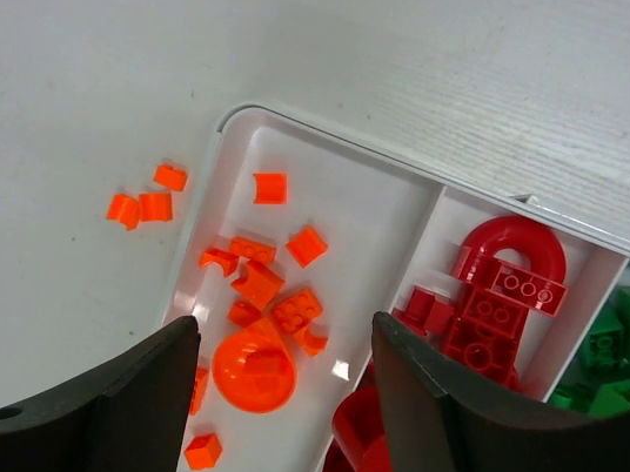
How far would the fingers have to move in a straight line to touch the white tray at x=394, y=222 in millimeters? A rough figure will do. Answer in JSON.
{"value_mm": 111}
Side of the small orange lego at x=202, y=453 with respect to the end effector: left or right? Answer in JSON.
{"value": "left"}
How far must the jaws travel forward to reach the level of the small orange lego at x=202, y=453 in millimeters? A rough figure will do. Answer in JSON.
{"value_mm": 9}
